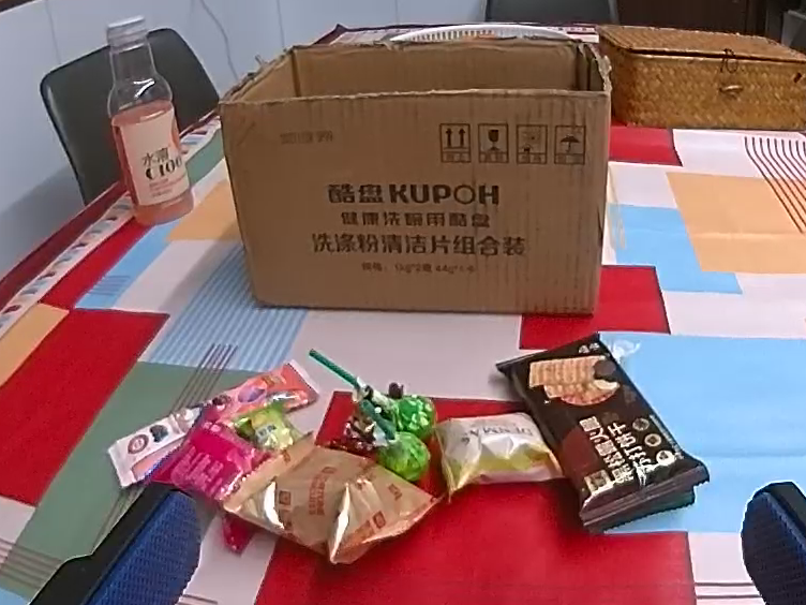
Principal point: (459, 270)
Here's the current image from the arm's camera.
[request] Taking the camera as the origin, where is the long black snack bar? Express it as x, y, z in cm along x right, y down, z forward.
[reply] (6.7, 7.5, 28.4)
